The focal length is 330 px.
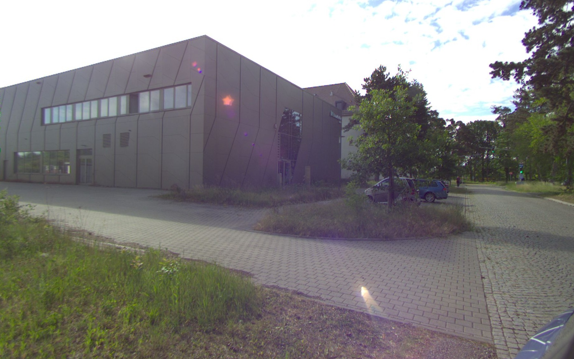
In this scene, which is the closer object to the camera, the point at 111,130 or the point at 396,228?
the point at 396,228

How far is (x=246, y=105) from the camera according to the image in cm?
2539

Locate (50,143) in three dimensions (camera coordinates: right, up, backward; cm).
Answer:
(-2218, 326, -3026)

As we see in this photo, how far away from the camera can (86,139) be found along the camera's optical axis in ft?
90.4

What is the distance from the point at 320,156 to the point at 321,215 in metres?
29.7

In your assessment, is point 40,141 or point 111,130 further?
point 40,141

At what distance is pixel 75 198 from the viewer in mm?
16090

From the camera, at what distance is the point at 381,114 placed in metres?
12.7

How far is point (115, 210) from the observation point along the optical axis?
1205cm

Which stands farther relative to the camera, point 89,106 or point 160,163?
point 89,106

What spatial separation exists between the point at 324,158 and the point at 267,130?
13.4m

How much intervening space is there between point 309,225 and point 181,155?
16030 millimetres

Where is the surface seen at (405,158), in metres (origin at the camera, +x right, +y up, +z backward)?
(4.21, 0.73, -11.98)

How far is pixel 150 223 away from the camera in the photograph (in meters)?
9.40

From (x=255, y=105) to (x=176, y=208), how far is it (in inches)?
606

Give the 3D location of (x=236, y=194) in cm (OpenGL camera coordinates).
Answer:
(-238, -65, -1540)

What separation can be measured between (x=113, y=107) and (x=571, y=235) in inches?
1198

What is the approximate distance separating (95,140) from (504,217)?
28484 mm

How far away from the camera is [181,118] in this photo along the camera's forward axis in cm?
2230

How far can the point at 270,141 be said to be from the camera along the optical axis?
2892 centimetres

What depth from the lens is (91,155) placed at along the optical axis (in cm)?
2742

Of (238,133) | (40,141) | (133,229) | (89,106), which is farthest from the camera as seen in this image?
(40,141)

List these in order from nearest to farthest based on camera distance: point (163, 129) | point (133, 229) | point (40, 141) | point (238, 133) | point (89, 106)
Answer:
point (133, 229), point (163, 129), point (238, 133), point (89, 106), point (40, 141)
